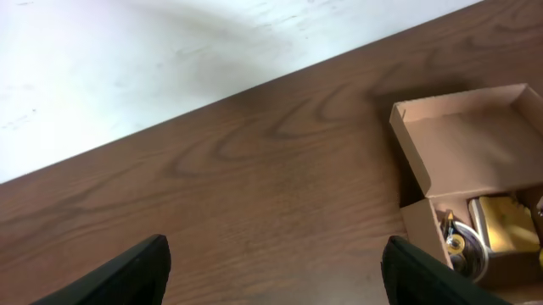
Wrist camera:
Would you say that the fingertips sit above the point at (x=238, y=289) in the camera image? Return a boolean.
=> True
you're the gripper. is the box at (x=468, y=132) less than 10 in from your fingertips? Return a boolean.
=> False
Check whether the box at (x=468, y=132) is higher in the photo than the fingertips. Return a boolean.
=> True
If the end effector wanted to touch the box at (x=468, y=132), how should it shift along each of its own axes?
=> 11.8 in to the right, 3.3 in down, 12.6 in forward
